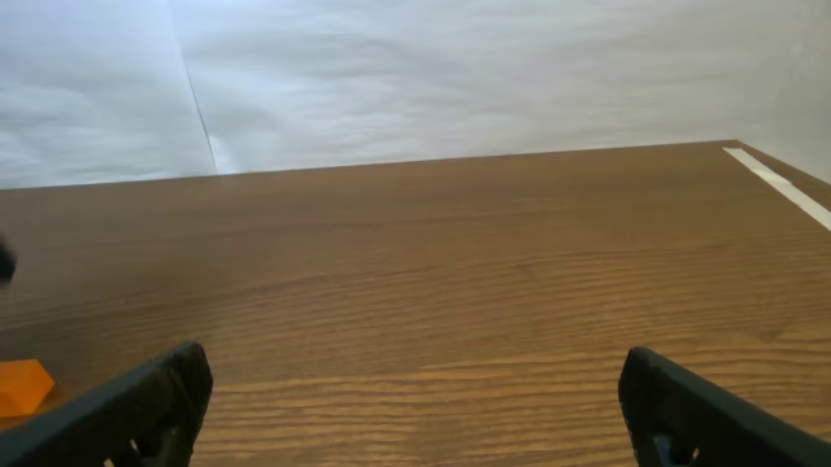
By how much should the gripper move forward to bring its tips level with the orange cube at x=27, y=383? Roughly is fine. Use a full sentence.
Ignoring sideways offset, the orange cube at x=27, y=383 is ahead of the fingertips along the gripper's pointing direction by 4 in.
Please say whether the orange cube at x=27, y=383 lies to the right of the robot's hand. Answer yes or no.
No
